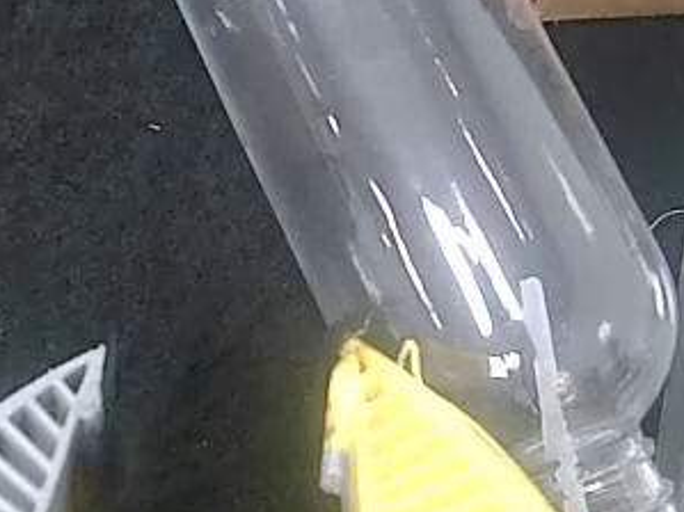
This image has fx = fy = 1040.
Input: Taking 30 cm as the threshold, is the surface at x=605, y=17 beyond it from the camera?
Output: No.
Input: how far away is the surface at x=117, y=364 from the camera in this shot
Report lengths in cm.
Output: 16.1 cm.
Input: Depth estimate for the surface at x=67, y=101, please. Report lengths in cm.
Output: 17.1 cm.
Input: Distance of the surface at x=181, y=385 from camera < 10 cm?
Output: No.
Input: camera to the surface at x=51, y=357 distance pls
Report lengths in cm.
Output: 15.9 cm.
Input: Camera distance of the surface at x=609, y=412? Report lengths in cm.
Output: 13.7 cm.
